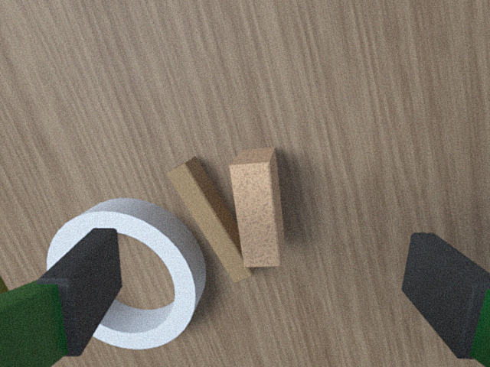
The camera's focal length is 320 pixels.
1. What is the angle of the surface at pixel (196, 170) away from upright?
approx. 0 degrees
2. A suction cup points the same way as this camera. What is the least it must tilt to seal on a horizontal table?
approx. 20 degrees
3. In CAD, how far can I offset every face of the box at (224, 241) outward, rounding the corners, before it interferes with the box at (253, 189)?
approx. 0.006 m
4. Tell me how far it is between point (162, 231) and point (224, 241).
approx. 0.038 m
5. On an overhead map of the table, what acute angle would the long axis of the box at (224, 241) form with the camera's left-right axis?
approx. 60 degrees
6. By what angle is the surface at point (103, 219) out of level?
approx. 0 degrees
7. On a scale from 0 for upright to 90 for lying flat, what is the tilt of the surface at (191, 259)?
approx. 0 degrees
